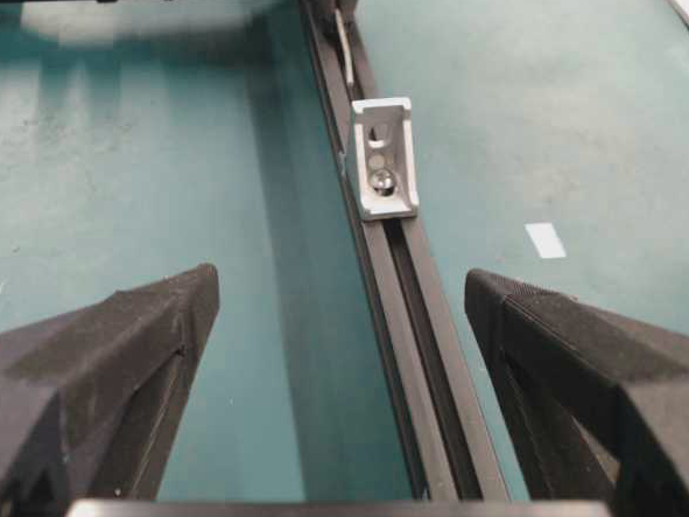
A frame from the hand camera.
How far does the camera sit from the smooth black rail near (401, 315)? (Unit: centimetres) About 21.7 centimetres.
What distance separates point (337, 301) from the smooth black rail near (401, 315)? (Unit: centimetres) About 4.9 centimetres.
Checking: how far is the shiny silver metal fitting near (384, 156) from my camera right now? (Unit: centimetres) About 24.9 centimetres.
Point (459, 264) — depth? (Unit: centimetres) About 27.9 centimetres.
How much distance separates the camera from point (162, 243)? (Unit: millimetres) About 274 millimetres.
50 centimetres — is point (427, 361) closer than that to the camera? Yes.
